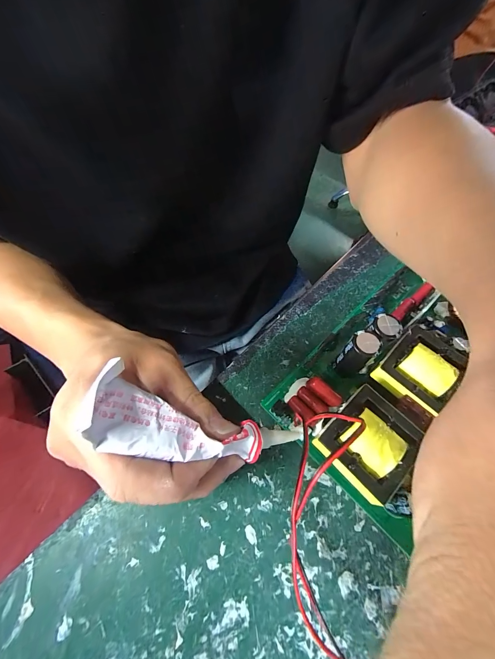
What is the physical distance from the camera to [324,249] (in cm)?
124.5

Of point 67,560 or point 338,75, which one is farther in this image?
point 338,75

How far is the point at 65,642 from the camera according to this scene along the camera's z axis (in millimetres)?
133

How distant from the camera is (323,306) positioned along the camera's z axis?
229mm

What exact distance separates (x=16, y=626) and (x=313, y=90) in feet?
1.185

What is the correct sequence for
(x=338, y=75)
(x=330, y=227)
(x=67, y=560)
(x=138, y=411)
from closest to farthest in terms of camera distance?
(x=138, y=411) < (x=67, y=560) < (x=338, y=75) < (x=330, y=227)

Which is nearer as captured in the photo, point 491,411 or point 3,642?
point 491,411

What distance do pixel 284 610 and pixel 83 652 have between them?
99mm

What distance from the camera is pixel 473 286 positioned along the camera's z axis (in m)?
0.091

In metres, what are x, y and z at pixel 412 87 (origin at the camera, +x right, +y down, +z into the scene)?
(0.105, -0.155, 0.174)

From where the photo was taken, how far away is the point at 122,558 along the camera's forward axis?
0.148 metres

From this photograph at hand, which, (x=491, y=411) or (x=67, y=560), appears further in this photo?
(x=67, y=560)

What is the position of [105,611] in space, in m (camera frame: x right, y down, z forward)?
(-0.072, 0.143, 0.138)

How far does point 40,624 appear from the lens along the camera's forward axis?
0.135 m

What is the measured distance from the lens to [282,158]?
0.793ft

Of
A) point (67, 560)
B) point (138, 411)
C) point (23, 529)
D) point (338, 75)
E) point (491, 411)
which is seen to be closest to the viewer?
point (491, 411)

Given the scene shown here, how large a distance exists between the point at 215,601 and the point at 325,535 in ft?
0.217

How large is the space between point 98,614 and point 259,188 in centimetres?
32.5

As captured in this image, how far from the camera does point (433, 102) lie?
0.595ft

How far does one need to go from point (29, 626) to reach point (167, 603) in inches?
2.65

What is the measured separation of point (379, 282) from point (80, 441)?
0.802 ft

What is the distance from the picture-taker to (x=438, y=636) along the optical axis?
0.047 m

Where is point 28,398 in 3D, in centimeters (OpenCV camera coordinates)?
(-52.8, 16.6, 65.7)
